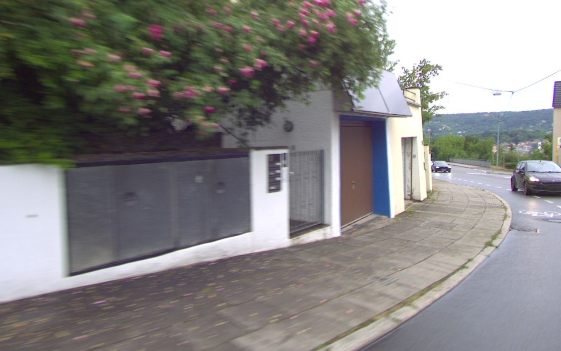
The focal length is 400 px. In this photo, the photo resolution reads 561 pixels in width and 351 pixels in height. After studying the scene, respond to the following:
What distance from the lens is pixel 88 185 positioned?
13.4 ft

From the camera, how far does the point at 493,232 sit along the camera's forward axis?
832 centimetres

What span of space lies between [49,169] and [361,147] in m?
6.89

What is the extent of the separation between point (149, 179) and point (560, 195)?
17892 mm

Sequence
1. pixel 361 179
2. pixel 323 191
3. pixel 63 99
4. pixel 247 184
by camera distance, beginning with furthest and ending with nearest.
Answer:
pixel 361 179, pixel 323 191, pixel 247 184, pixel 63 99

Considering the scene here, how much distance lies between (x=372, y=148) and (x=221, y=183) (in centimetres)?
541

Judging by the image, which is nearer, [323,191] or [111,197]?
[111,197]

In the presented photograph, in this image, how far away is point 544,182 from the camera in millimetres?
16962

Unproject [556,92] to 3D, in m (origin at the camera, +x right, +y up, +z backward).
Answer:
(29.29, 8.56, -43.33)

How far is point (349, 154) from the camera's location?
868cm

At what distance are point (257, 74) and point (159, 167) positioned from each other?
5.61 ft

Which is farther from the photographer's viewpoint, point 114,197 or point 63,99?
point 114,197

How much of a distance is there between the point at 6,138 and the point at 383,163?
8.11 metres

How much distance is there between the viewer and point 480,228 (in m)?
8.73

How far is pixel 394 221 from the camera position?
367 inches

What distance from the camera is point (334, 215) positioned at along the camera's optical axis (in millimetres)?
7485

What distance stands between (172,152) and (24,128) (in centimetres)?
160

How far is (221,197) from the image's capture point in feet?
17.6

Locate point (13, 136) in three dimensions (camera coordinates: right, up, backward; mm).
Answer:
(-2487, 345, -3552)

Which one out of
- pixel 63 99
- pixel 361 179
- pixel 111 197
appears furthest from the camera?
pixel 361 179

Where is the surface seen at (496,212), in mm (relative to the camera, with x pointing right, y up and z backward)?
(5872, -961, -11151)

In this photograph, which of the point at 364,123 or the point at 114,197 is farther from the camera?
the point at 364,123

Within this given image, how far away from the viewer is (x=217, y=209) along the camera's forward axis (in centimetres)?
533
